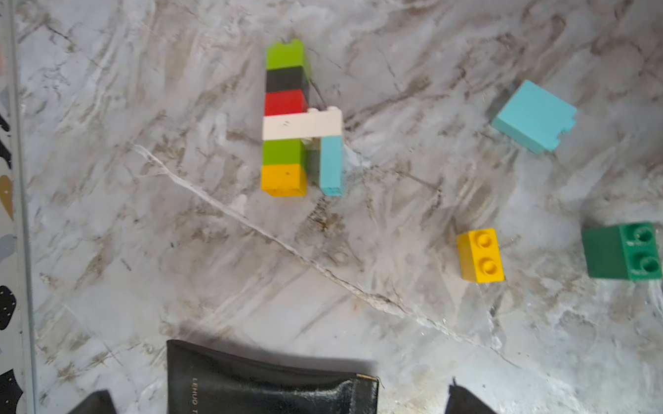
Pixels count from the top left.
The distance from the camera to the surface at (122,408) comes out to 28.5 cm.
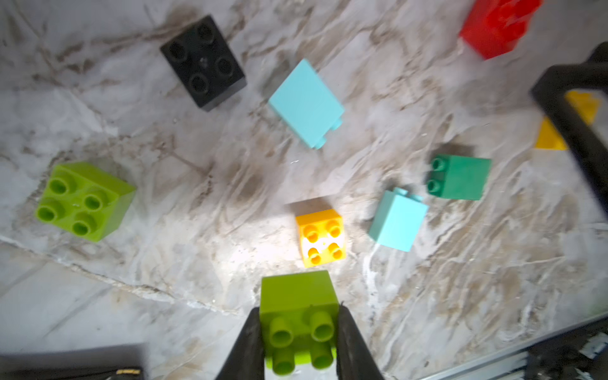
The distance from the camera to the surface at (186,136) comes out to 13.8 cm.
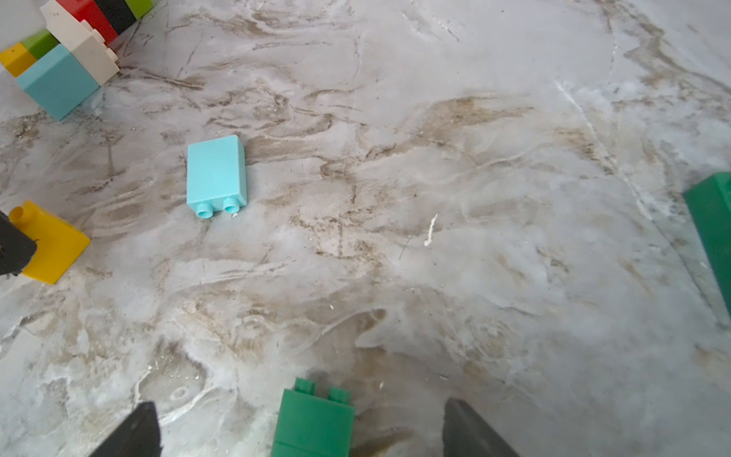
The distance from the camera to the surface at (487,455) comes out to 8.1 cm.
